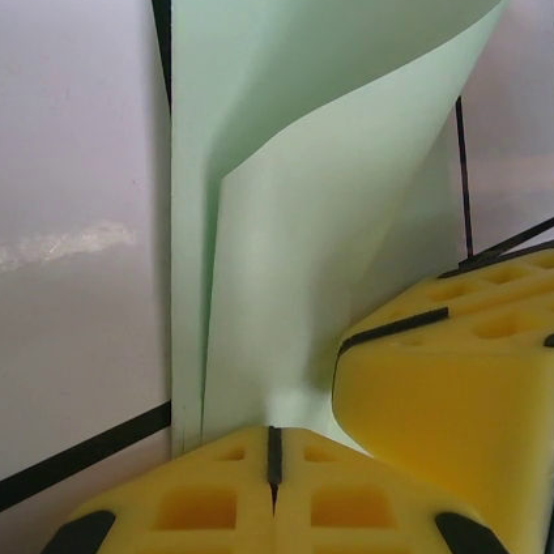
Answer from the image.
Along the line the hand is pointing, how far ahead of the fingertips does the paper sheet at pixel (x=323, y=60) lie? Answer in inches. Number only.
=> 1.8
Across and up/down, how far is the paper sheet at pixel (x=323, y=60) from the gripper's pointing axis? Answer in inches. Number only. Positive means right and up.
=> [0.4, 2.5]
